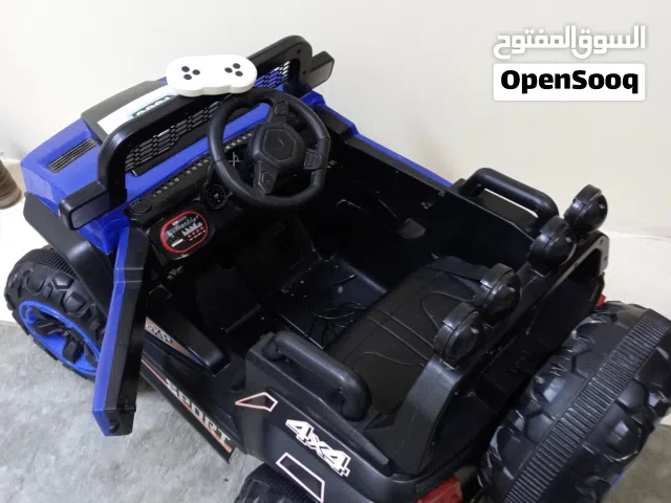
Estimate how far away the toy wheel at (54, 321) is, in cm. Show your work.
Edges: (12, 269), (95, 374)
Physical size: about 28.5 cm
Size in pixels = sqrt((95 - 12)^2 + (374 - 269)^2) = 134 px
Focal length: about 670 px
Depth = focal length * physical size / size in pixels = 670 * 28.5 / 134 = 142.5 cm
